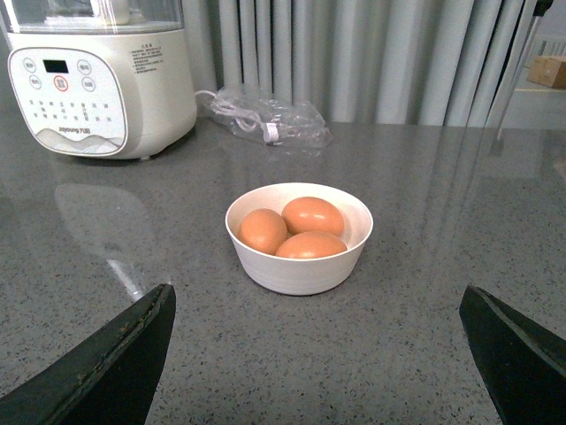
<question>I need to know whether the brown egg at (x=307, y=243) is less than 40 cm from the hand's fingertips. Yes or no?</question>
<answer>yes</answer>
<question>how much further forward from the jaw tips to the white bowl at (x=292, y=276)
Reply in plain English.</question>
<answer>About 12.0 cm.</answer>
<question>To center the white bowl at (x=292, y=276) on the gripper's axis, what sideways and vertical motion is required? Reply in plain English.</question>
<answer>Move the gripper 0.2 cm left and 9.2 cm down.</answer>
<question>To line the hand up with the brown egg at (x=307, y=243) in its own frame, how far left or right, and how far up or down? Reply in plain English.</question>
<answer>To center the brown egg at (x=307, y=243) on the tool axis, the gripper moves 0.9 cm right and 7.7 cm down.</answer>
